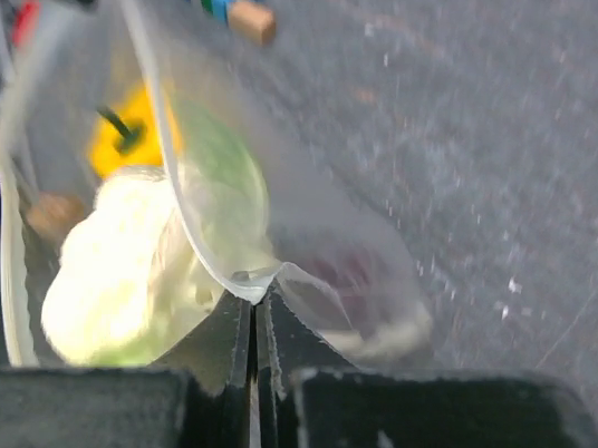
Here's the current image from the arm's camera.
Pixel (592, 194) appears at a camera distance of 45.6 cm.
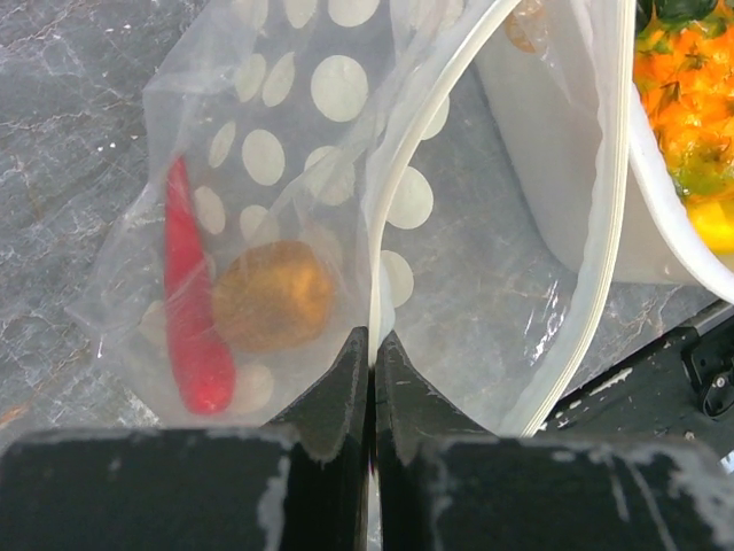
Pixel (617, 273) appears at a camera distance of 33.4 cm.
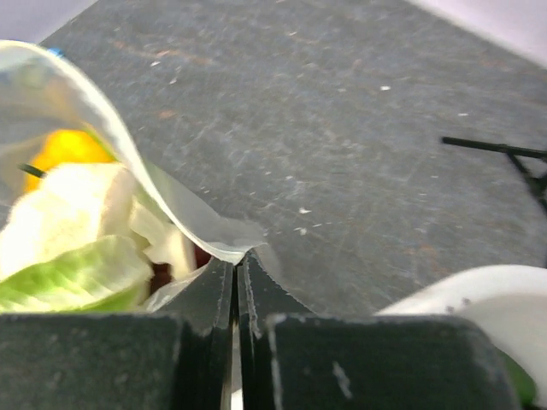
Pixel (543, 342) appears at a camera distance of 29.2 cm.
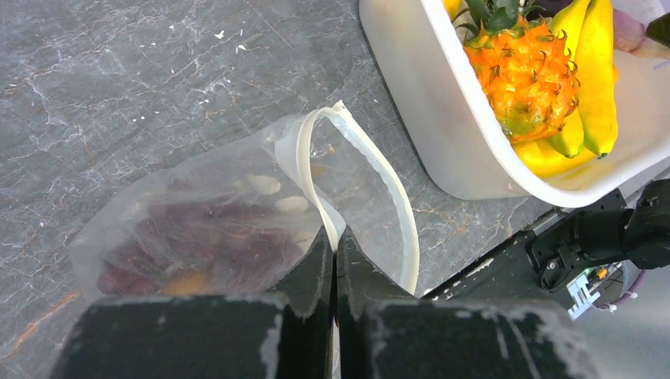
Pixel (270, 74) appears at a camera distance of 36.6 cm.
